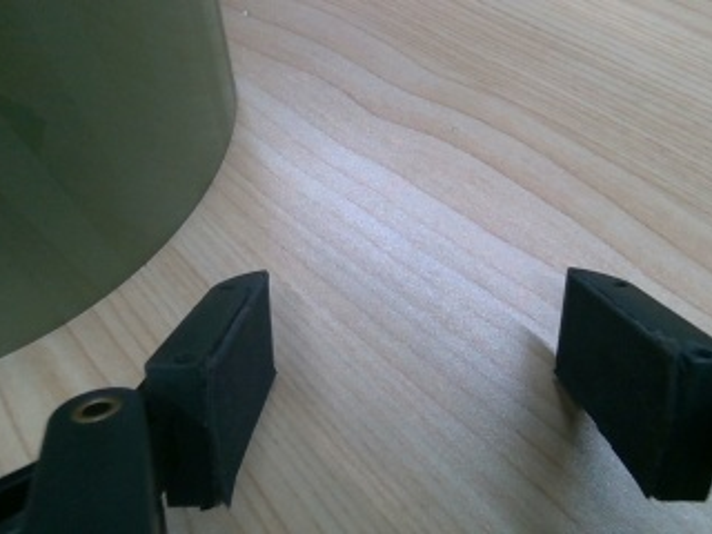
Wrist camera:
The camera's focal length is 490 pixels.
**Could you figure out which of the point at x=92, y=50 and the point at x=134, y=165 is farther away?**
the point at x=134, y=165

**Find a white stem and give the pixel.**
The camera can't see the white stem from here.

**I'd like the distance from the camera to the green bin at x=47, y=167. [cm]**
9.0 centimetres

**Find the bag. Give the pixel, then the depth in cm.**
I can't find the bag in this picture.

